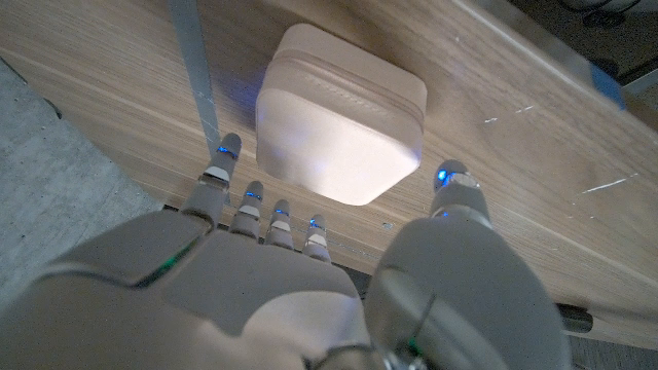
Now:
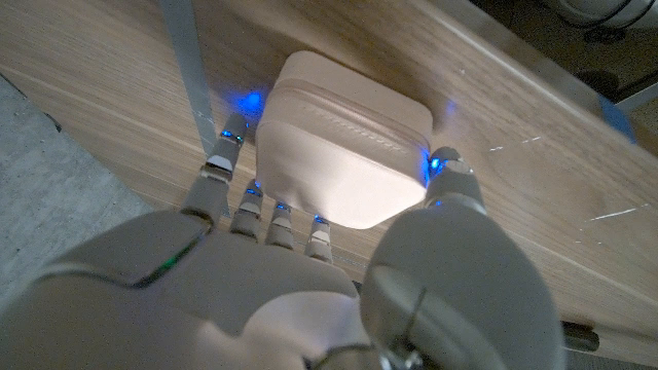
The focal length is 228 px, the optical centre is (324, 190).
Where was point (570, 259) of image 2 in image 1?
[563, 236]
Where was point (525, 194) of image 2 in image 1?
[519, 168]
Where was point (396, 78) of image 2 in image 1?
[392, 48]
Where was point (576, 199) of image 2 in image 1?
[568, 171]
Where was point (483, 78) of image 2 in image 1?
[477, 45]
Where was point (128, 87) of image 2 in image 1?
[128, 68]
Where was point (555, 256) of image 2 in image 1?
[549, 233]
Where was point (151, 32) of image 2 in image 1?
[151, 7]
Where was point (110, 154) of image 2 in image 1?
[111, 142]
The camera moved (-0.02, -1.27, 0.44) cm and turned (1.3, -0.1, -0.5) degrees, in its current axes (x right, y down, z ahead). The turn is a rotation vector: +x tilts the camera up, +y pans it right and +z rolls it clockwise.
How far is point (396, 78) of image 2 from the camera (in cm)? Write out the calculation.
In image 1: (392, 48)
Lens distortion: small, but non-square pixels can throw off triangulation
Depth by eye ≈ 11.8 cm
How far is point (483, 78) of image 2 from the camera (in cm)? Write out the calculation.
In image 1: (477, 45)
Lens distortion: small, but non-square pixels can throw off triangulation
Depth by eye ≈ 10.6 cm
